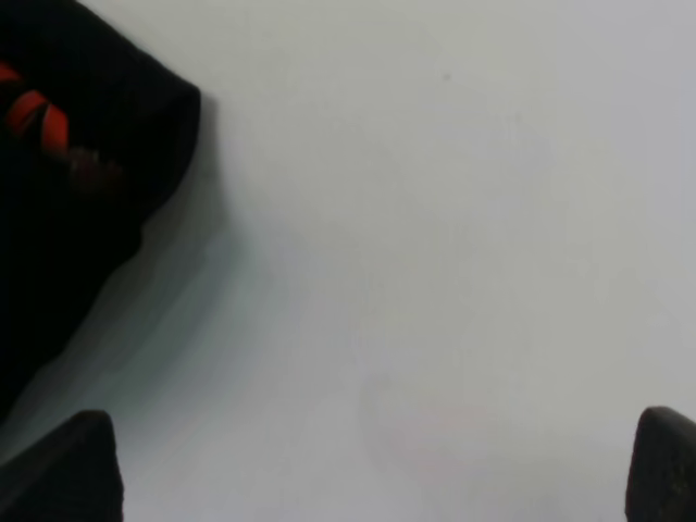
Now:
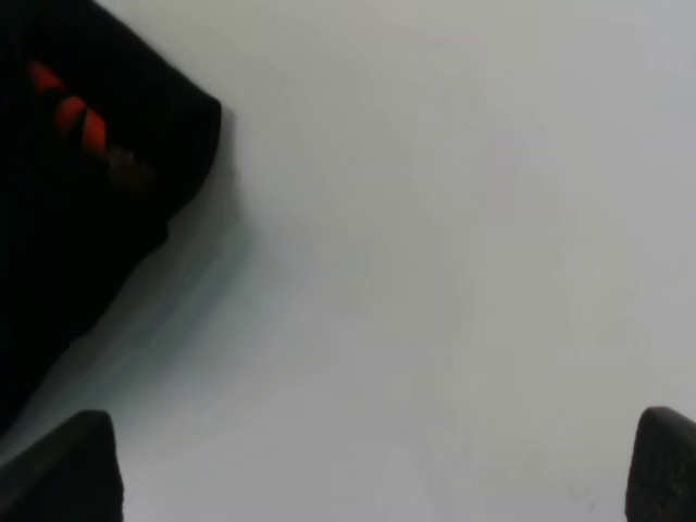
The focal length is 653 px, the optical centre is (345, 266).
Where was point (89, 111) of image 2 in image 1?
[50, 107]
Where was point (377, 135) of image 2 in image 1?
[379, 122]
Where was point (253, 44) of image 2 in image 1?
[235, 20]
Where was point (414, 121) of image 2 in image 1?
[421, 104]
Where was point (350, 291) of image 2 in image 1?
[353, 302]
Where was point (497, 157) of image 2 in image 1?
[517, 143]
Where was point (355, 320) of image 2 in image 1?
[358, 334]
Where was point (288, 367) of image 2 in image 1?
[285, 388]
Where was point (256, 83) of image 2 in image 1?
[238, 65]
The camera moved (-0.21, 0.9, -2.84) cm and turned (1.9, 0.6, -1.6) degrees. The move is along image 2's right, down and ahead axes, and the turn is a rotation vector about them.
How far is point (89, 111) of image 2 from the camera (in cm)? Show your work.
Same point in image 1: (50, 107)
Lens distortion: small
With the camera's turn undone = (50, 107) rotated by (-1.9, -0.6, 1.6) degrees = (48, 121)
Disparity in x = 48 - 89 = -41 px
Pixels from centre = 48 - 345 = -297 px
Depth = (focal length * move right - pixels from centre * move ahead) / disparity = (653 * (-0.21) - (-297) * (-2.84)) / (-41) = (-137.13 - 843.48) / (-41) = -980.61 / (-41) = 23.9 cm
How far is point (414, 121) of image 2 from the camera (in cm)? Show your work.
Same point in image 1: (421, 104)
Lens distortion: small
With the camera's turn undone = (421, 104) rotated by (-1.9, -0.6, 1.6) degrees = (418, 129)
Disparity in y = 129 - 121 = 8 px, too small to triangulate
Estimated depth ~ 23.4 cm
